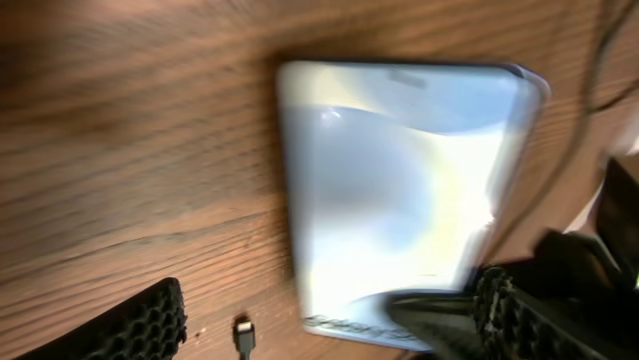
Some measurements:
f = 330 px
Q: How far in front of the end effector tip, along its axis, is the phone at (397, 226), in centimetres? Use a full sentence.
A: The approach-axis offset between the TCP and the phone at (397, 226) is 5.2 centimetres.
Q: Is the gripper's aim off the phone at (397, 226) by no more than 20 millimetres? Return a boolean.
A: false
